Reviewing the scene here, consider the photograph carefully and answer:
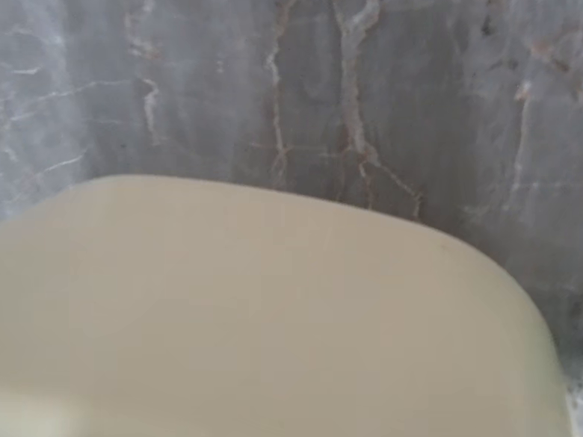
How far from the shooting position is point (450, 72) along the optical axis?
98mm

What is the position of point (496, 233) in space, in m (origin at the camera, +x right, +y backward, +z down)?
(0.044, -0.101, 0.003)

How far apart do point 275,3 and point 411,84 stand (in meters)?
0.035

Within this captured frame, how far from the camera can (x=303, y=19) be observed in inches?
4.53

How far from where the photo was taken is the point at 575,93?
0.276 feet

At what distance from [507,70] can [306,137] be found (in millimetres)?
49

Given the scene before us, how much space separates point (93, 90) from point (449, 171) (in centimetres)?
10.6

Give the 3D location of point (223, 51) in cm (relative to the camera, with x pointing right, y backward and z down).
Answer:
(-1.4, -13.1, -3.6)

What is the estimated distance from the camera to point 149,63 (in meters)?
0.147

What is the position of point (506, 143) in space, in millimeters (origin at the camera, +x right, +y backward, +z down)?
(43, -94, -14)

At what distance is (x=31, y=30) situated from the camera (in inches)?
6.69

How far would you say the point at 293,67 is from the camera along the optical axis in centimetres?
12.0

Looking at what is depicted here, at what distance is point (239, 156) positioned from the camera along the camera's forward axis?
13.9cm

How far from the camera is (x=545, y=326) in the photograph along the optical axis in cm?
10.0

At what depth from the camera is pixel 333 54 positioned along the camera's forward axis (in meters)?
0.112
